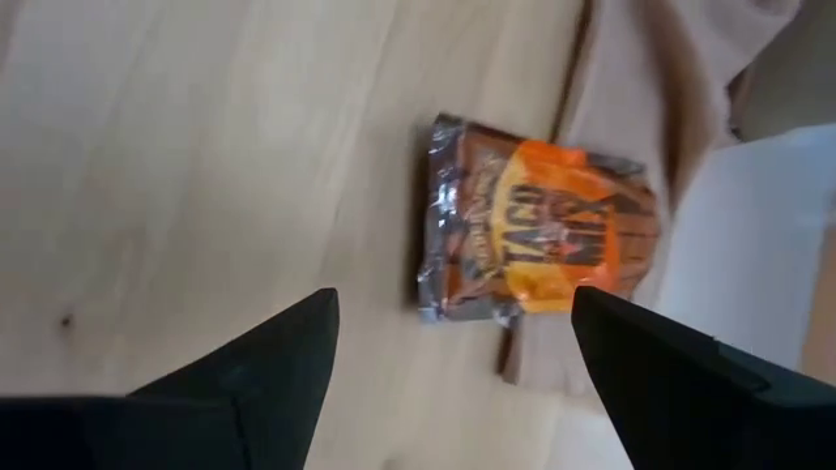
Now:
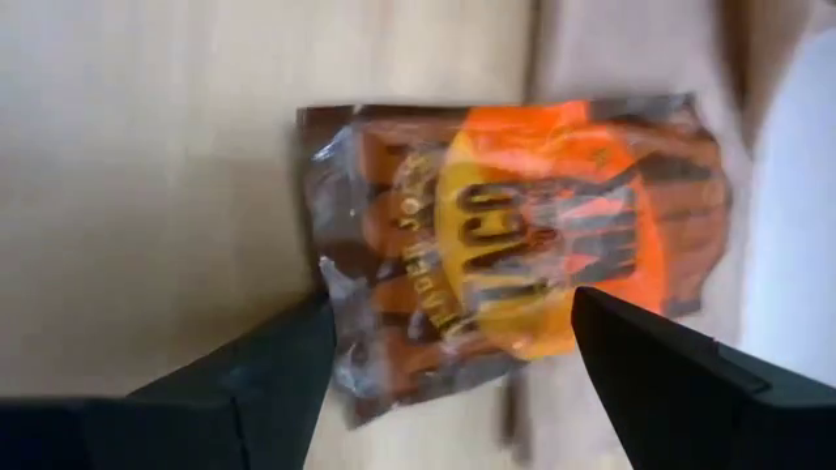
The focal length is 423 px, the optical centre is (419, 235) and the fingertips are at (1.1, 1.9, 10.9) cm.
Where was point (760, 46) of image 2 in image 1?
[686, 148]
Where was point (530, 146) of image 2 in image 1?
[552, 171]
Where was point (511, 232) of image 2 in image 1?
[534, 220]
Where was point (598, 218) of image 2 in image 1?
[584, 224]
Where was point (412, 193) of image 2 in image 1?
[483, 181]
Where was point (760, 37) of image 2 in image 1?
[687, 142]
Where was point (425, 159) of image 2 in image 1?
[493, 163]
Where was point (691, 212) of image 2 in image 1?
[637, 234]
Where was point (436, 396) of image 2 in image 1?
[466, 319]
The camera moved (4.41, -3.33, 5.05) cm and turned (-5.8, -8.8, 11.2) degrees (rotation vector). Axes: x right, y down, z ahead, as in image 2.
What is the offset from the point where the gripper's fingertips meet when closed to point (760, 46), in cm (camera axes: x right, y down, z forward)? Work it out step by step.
In image 1: (686, 148)
Lens distortion: small
With the camera's turn undone = (686, 148) rotated by (5.8, 8.8, -11.2) degrees = (768, 23)
Disparity in y = 23 − 46 = -23 px
Pixels from centre = 23 − 235 = -212 px
Depth = (focal length × move down − pixels from centre × move ahead) ÷ disparity = (423 × (-3.33) − (-212) × 5.05) ÷ (-23) = (-1408.59 − (-1070.6)) ÷ (-23) = -337.99 ÷ (-23) = 14.7 cm
Right of the camera ≈ 12.0 cm
Down from the camera ≈ -6.7 cm
From the fingertips = (right, down, depth) − fingertips = (12.0, -6.7, 14.7) − (1.1, 1.9, 10.9) = (10.9, -8.6, 3.8) cm
If I closed now, would that point be between the fingertips? no
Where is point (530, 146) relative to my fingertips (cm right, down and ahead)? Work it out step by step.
In image 1: (552, 171)
Lens distortion: small
With the camera's turn undone = (552, 171) rotated by (5.8, 8.8, -11.2) degrees = (611, 87)
Disparity in x = 611 − 530 = 81 px
Pixels from centre = 611 − 419 = 192 px
Depth = (focal length × move right − pixels from centre × move ahead) ÷ disparity = (423 × 4.41 − 192 × 5.05) ÷ 81 = (1865.43 − 969.6) ÷ 81 = 895.83 ÷ 81 = 11.1 cm
Right of the camera = (x − centre x) × depth ÷ focal length = (530 − 419) × 11.1 ÷ 423 = 2.9 cm
Down from the camera = (y − centre y) × depth ÷ focal length = (146 − 235) × 11.1 ÷ 423 = -2.3 cm
From the fingertips = (right, down, depth) − fingertips = (2.9, -2.3, 11.1) − (1.1, 1.9, 10.9) = (1.8, -4.2, 0.2) cm
If I closed now, would that point be between the fingertips? no
